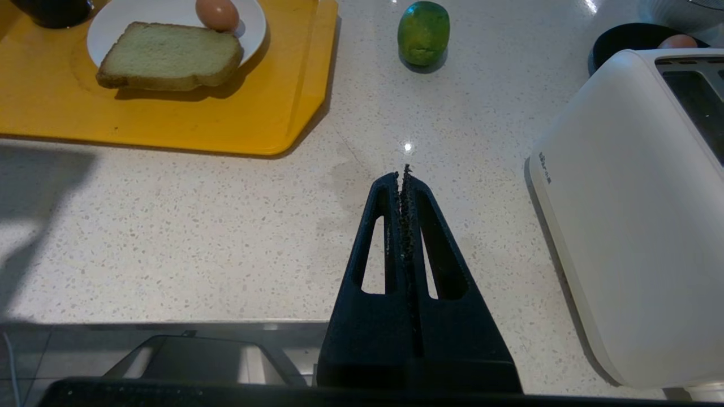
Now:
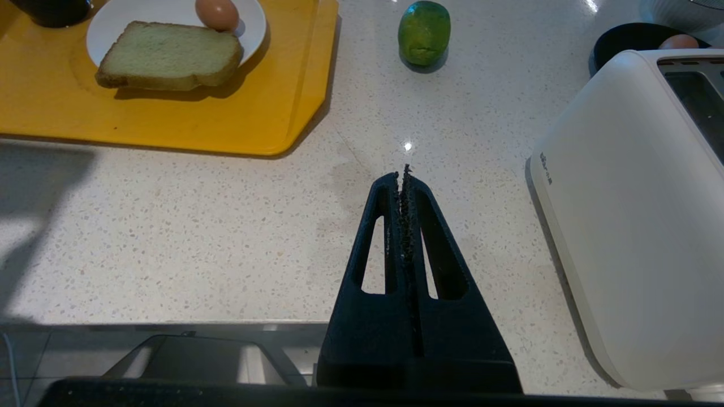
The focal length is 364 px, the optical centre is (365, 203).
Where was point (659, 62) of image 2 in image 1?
[657, 61]
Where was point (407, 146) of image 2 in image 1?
[407, 145]
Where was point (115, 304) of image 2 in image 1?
[115, 303]
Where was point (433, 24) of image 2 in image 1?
[432, 25]
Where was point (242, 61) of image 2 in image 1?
[242, 61]
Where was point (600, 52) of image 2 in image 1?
[599, 52]
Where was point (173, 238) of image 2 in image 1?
[174, 238]
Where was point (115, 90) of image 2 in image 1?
[116, 91]
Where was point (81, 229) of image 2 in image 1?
[82, 228]
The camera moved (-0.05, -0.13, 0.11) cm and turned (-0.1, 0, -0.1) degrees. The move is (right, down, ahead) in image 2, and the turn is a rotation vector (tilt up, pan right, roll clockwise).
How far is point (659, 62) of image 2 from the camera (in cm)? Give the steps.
Same point in image 1: (657, 61)
Lens distortion: small
Corrected for the turn = (657, 61) rotated by (0.1, 0, 0.1) degrees = (657, 61)
Parallax in x = 657 - 659 = -2 px, too small to triangulate
Depth ≈ 24.8 cm
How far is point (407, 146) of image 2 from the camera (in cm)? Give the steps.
Same point in image 1: (407, 145)
Lens distortion: small
Corrected for the turn = (407, 145) rotated by (0.1, 0, 0.1) degrees = (407, 144)
Parallax in y = 144 - 146 = -2 px, too small to triangulate
Depth ≈ 39.9 cm
